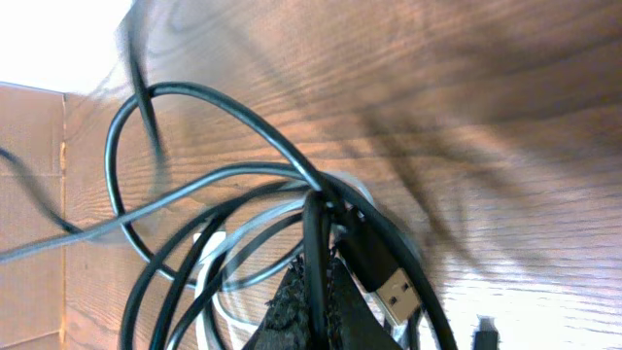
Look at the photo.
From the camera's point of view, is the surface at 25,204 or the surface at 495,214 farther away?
surface at 25,204
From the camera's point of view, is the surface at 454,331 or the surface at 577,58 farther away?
surface at 454,331
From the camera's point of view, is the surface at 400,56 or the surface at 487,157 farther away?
surface at 400,56
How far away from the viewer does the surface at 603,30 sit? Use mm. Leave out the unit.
138
